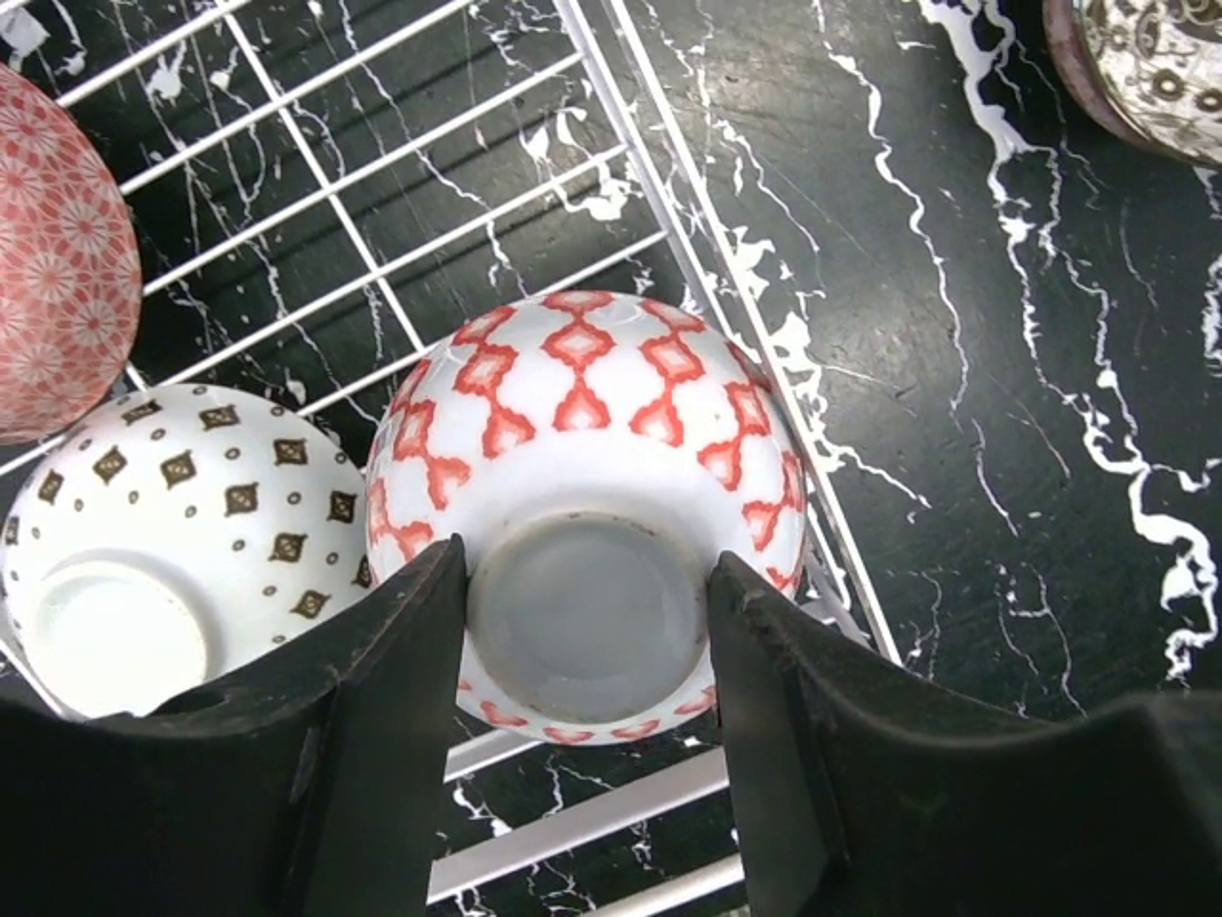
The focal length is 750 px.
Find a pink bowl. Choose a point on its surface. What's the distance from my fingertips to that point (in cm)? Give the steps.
Where the fingertips would meet: at (588, 558), depth ≈ 14.9 cm
Pink bowl: at (69, 258), depth ≈ 19.7 cm
Ahead = object depth − fingertip depth = 19.7 − 14.9 = 4.8 cm
Right of the fingertips ≈ -13.9 cm
Down from the fingertips ≈ -7.3 cm
Total distance = √(ahead² + right² + down²) = √(4.8² + (-13.9)² + (-7.3)²) = 16.4 cm
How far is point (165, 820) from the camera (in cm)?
4.8
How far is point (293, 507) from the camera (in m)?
0.216
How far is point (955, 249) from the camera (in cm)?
26.5
